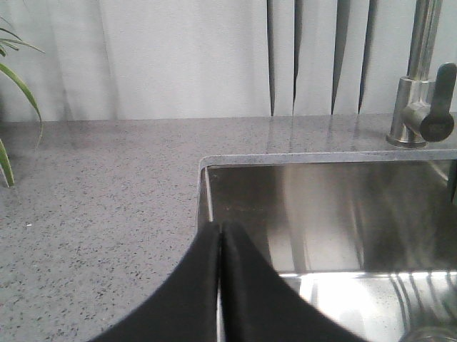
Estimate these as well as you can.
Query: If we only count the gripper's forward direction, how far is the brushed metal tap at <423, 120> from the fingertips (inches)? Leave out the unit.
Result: 12.5
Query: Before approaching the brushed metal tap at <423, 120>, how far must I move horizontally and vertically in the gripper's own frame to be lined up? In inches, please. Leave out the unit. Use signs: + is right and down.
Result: [10.2, 1.9]
